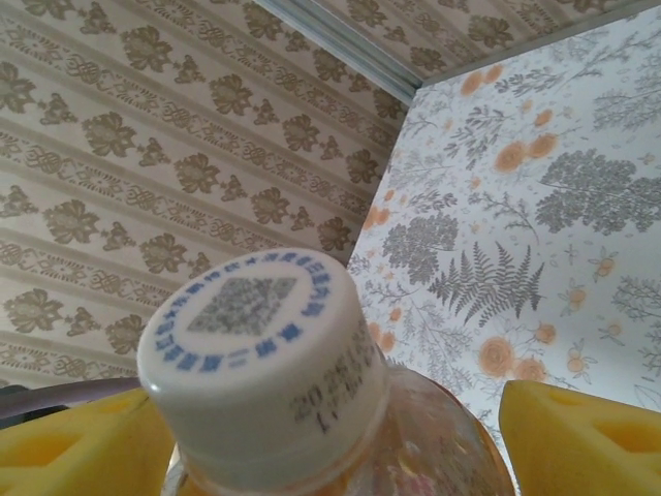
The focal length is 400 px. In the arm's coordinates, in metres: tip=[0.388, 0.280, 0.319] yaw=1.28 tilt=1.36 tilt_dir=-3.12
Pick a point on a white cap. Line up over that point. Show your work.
White cap: pixel (262, 369)
Spot straight below the gripper: right of the image
Offset right in the image ≈ 0.024 m (measured parallel to the ground, though from here the point appears left of the landing spot)
Offset up in the image ≈ -0.011 m
Image right, in the arm's axes = (cos(yaw), sin(yaw)) = (cos(1.28), sin(1.28)) = (0.287, 0.958)
Image up, in the arm's axes = (-sin(yaw), cos(yaw)) = (-0.958, 0.287)
Move = offset right × image right + offset up × image up = 0.024 × (0.287, 0.958) + (-0.011) × (-0.958, 0.287) = (0.017, 0.020) m
Goal = tip + move = (0.388, 0.280) + (0.017, 0.020) = (0.405, 0.300) m
Length of the move = √(0.017² + 0.020²) = 0.026 m
Lined up before the move (within 0.02 m)? 0.026 ≥ 0.02, so no
